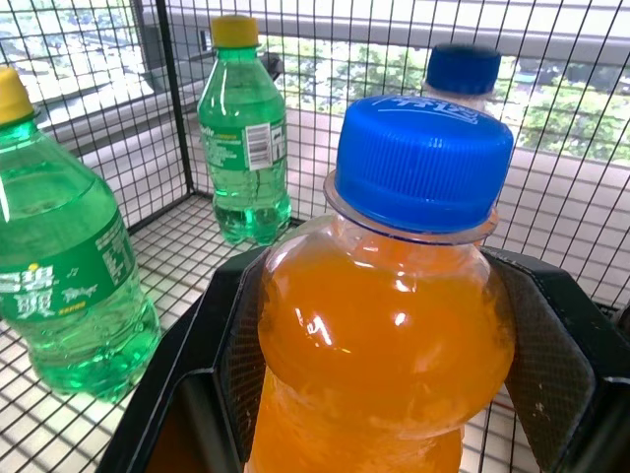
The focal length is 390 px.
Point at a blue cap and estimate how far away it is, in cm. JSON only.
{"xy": [423, 163], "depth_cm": 5.7}
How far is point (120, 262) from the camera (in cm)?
19.3
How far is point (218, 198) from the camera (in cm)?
30.2
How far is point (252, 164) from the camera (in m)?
0.290
